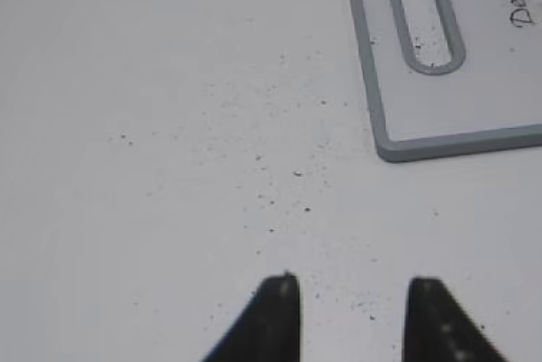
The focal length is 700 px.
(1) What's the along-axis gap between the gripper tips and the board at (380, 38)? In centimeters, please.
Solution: ~36.3 centimeters
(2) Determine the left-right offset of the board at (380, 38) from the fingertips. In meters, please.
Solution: 0.023 meters right
